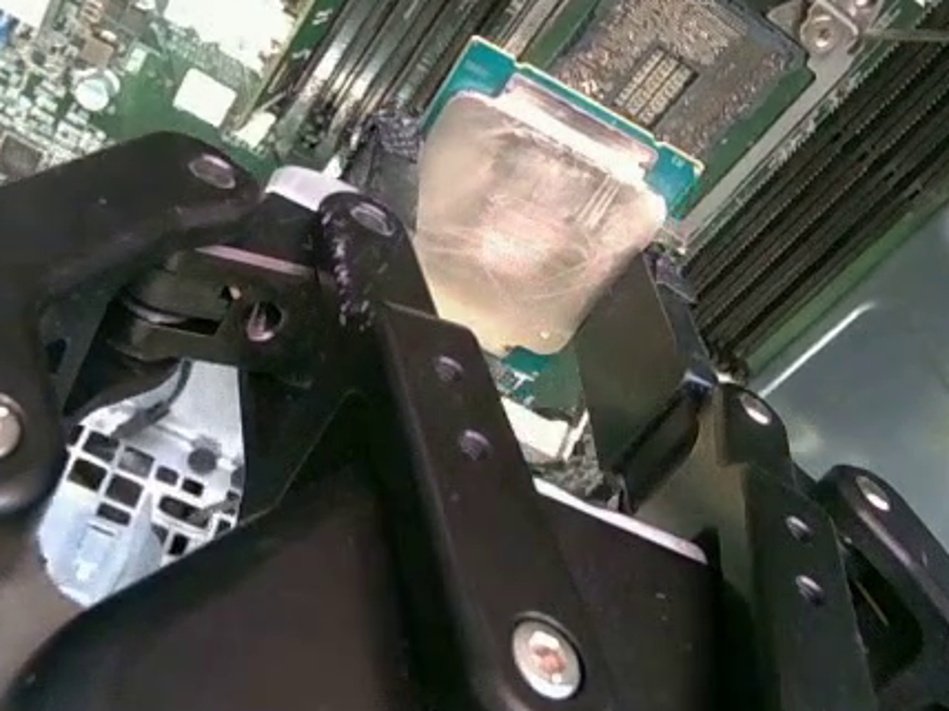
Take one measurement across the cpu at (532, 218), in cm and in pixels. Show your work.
Actual size ≈ 4.0 cm
Edges: (420, 151), (617, 270)
Size in the image = √((617 - 420)² + (270 - 151)²) = 230 px
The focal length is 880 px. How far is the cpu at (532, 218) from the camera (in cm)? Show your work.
Distance from the camera = focal length · actual size / size in the image = 880 · 4.0 / 230 = 15.3 cm
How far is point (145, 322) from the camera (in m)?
0.098
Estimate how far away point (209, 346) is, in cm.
10.3
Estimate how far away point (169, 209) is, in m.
0.095
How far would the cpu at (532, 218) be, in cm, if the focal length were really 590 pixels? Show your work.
Distance from the camera = focal length · actual size / size in the image = 590 · 4.0 / 230 = 10.3 cm
